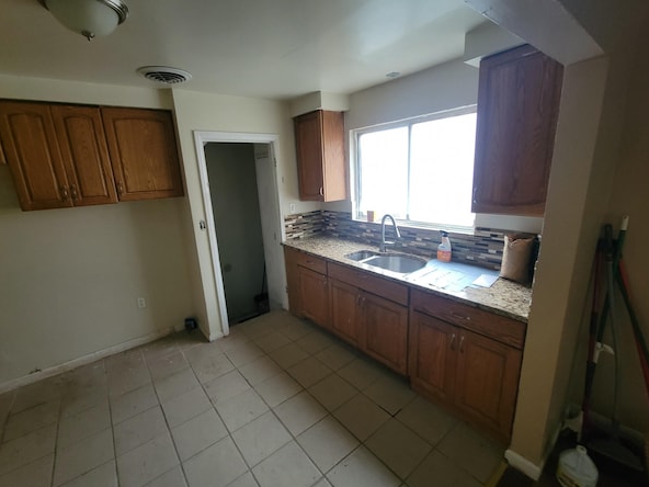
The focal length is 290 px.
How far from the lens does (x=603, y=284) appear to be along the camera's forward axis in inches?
62.7

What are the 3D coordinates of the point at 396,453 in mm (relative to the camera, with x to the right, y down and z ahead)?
(414, 1224, 1698)

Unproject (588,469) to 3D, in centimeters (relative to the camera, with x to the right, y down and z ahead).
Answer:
(128, 111, 146)

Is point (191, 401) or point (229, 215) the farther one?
point (229, 215)

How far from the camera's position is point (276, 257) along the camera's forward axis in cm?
348

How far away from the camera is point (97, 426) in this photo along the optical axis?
195cm

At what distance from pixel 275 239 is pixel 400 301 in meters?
1.79

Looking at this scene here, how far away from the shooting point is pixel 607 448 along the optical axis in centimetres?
162

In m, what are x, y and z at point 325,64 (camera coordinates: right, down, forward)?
(0.00, -1.27, 2.06)

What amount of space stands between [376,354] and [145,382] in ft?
6.35

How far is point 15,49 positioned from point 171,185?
122 cm

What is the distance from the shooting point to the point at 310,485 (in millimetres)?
1530

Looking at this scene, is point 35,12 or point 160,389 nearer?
point 35,12

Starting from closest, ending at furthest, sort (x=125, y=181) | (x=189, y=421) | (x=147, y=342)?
(x=189, y=421)
(x=125, y=181)
(x=147, y=342)

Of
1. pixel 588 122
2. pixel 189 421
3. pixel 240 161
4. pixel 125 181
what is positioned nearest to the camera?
pixel 588 122

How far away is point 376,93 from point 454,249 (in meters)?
1.56

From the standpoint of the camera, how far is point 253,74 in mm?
2162

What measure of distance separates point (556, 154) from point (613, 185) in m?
0.62

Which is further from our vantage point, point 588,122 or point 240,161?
point 240,161

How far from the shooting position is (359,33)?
1.62 metres

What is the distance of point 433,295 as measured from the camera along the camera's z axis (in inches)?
73.0

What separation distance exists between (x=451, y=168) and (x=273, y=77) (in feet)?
5.15

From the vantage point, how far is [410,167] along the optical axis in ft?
8.56
